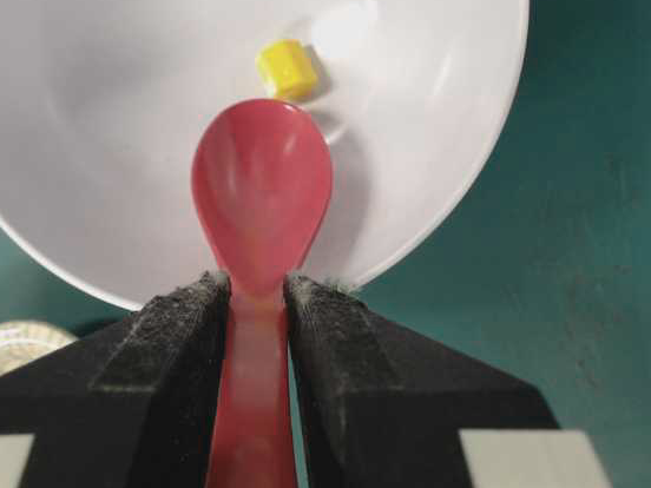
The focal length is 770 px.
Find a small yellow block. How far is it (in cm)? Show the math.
Location: (285, 68)
Opposite edges: (274, 44), (298, 99)
Size in pixels = √((298 − 274)² + (99 − 44)²) = 60 px
Physical size ≈ 1.8 cm
Depth = focal length × physical size / size in pixels = 770 × 1.8 / 60 = 23.1 cm
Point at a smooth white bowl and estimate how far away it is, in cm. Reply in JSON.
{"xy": [51, 140], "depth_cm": 22.2}
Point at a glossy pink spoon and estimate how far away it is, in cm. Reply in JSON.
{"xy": [260, 193], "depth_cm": 19.4}
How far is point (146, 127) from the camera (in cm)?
24.0
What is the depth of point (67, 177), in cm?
22.1
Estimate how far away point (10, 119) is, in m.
0.214
